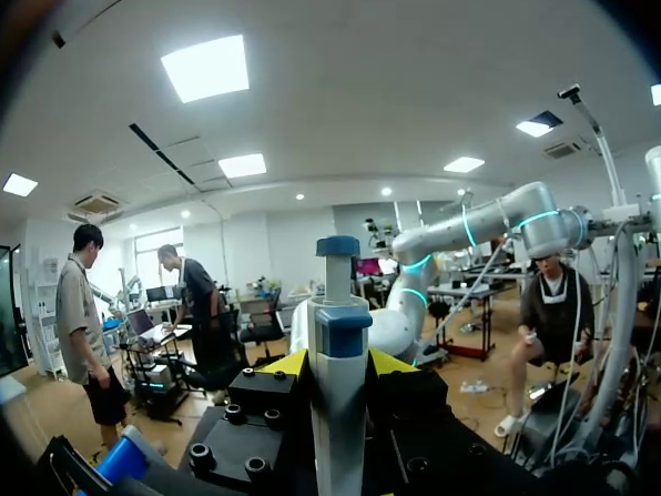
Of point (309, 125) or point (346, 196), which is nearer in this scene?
point (309, 125)

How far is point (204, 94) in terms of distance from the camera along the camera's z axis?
1.370 m

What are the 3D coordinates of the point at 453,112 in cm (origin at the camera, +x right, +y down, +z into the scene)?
(137.3, -157.2, 209.8)

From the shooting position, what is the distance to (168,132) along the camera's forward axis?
171.8 cm

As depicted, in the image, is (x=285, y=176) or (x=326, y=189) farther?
(x=326, y=189)

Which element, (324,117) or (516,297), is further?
(516,297)

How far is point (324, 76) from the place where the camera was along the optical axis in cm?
157.5

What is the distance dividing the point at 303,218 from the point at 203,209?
224.2 cm

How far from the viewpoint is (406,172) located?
13.569ft

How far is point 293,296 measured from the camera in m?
3.649

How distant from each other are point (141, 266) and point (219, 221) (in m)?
2.513

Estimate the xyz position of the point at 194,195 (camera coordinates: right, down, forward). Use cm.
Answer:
(-230.9, -91.7, 347.1)

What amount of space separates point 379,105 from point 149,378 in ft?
12.180

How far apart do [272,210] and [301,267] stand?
1.452 meters

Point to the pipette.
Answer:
(341,319)

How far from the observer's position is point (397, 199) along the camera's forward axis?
5.594 metres

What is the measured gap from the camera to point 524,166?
352.7 cm

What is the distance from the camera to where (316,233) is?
5.344m
